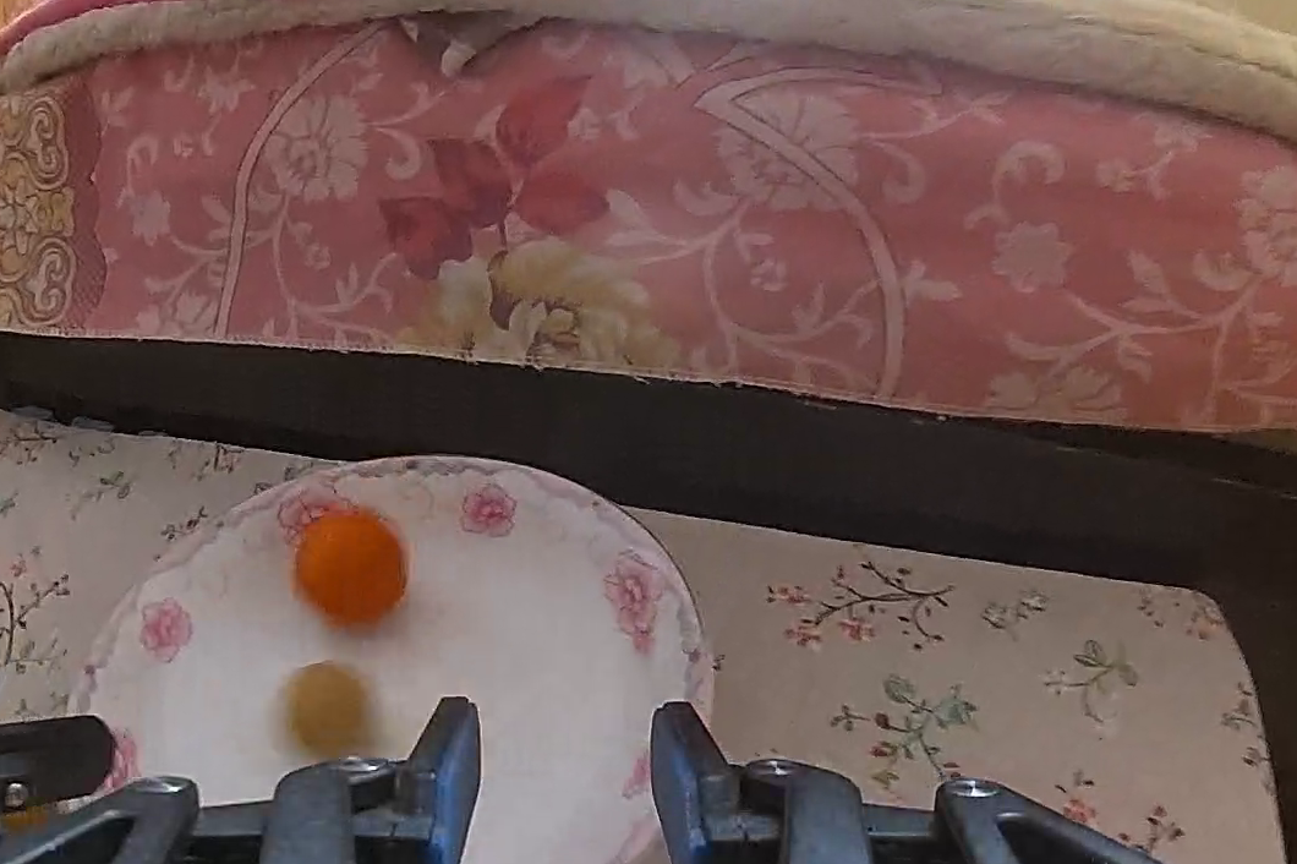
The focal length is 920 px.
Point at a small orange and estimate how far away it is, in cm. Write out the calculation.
Position in the image: (346, 558)
Edges: (350, 508), (350, 625)
Span in pixels = 625 - 508 = 117 px
Actual span ~ 3.6 cm
Distance = focal length * actual span / span in pixels = 920 * 3.6 / 117 = 28.3 cm
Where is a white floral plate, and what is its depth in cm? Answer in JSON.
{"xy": [543, 608], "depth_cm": 27.8}
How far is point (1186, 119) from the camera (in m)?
0.205
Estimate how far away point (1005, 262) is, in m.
0.239
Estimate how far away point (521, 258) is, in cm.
29.2
